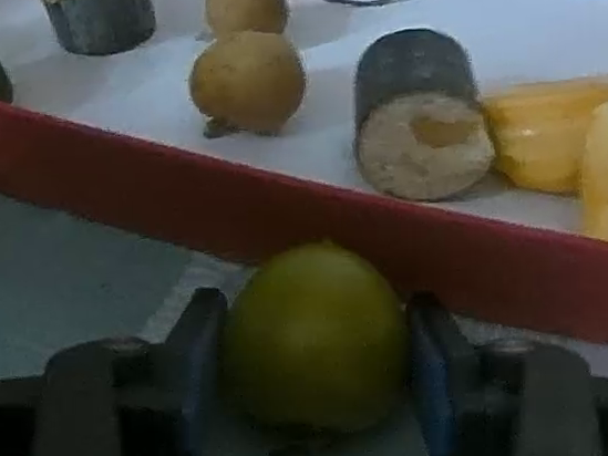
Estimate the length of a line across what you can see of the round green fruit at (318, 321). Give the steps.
Real size ≈ 3.1 cm
Endpoints: (307, 432), (326, 243)
Size in the image = √((326 - 307)² + (432 - 243)²) = 190 px
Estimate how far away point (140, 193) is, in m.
0.186
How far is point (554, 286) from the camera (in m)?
0.166
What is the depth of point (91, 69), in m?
0.258
